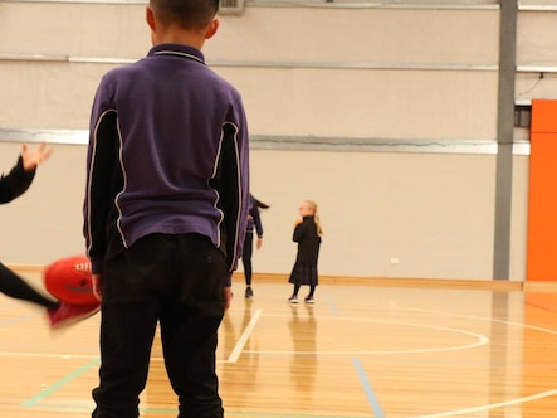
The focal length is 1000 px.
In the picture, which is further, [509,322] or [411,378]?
[509,322]

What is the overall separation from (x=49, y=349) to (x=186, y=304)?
16.4ft

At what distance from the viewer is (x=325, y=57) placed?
59.5 feet

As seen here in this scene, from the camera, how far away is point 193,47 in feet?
9.66

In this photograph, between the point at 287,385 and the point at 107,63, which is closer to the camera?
the point at 287,385

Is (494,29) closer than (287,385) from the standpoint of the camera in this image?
No

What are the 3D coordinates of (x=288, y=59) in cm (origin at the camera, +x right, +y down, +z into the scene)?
(17, -266, 1814)

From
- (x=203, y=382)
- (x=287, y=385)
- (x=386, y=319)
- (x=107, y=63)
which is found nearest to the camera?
(x=203, y=382)

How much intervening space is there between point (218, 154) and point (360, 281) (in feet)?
50.4

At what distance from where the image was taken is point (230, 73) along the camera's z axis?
18142mm

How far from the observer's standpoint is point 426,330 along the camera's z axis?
32.9 ft

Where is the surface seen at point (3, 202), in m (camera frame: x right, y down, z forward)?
(-1.08, -0.03, 3.87)

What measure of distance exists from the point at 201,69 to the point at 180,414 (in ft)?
3.33

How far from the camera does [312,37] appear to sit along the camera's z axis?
59.4 ft

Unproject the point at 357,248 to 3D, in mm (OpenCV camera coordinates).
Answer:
(1416, 716, 18219)

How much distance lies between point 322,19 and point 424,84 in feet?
7.04

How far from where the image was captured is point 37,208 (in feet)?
59.5

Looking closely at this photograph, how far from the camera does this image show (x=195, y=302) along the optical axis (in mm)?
2807

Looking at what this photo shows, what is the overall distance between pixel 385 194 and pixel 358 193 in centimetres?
47

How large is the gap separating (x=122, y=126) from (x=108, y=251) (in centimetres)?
36

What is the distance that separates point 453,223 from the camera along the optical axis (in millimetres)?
18165

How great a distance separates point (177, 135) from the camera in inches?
110

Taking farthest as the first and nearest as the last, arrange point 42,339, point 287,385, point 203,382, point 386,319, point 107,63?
point 107,63 → point 386,319 → point 42,339 → point 287,385 → point 203,382
